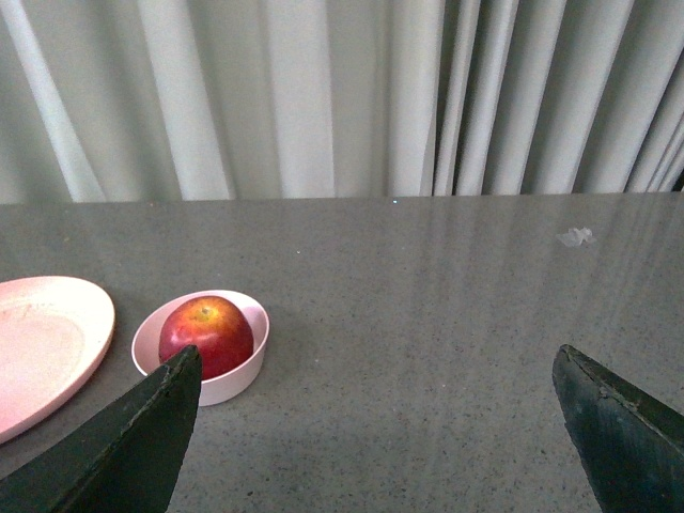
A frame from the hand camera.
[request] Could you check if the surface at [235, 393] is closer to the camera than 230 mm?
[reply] No
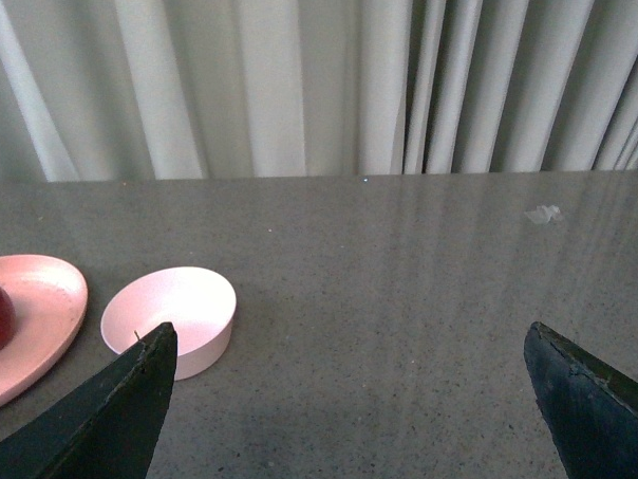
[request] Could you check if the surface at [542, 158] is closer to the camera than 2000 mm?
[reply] Yes
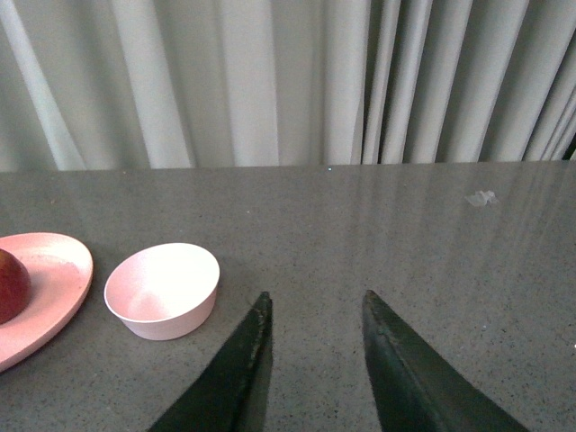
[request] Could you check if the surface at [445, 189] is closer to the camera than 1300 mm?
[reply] Yes
